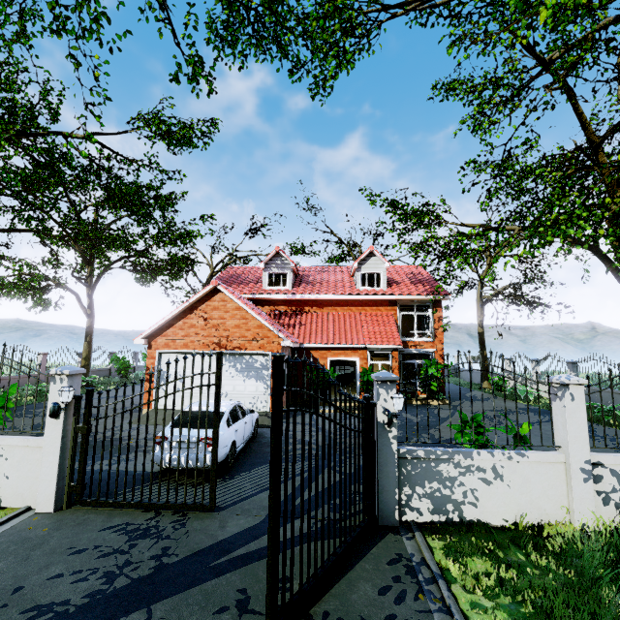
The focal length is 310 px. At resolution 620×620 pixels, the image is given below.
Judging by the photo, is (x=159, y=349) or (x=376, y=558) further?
(x=159, y=349)

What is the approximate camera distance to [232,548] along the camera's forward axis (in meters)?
4.70

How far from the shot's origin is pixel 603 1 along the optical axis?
6.37m

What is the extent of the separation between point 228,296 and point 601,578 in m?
13.1

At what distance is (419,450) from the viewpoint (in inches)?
222

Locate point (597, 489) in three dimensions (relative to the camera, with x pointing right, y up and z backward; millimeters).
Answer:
(5016, -3138, -5414)

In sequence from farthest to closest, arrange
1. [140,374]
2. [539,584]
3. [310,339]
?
[140,374]
[310,339]
[539,584]

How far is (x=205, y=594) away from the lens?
12.5ft

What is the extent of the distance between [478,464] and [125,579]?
5.69 m

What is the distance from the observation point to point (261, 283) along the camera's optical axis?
69.2 ft

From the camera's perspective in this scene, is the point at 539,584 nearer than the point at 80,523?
Yes

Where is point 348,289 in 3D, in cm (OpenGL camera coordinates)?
(242, 132, -1964)

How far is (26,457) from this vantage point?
5.94m

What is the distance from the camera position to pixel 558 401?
5.66 metres

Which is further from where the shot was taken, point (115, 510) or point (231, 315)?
point (231, 315)

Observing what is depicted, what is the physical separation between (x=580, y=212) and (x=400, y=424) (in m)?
9.24

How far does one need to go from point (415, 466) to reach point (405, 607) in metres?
2.20

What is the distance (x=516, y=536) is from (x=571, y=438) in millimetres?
1911

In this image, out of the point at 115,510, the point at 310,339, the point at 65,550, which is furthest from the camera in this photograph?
the point at 310,339

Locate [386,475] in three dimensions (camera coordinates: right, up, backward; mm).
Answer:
(1354, -2941, -5520)

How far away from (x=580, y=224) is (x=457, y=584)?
8679mm

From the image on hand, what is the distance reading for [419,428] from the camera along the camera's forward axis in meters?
12.1

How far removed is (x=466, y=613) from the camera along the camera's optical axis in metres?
3.65
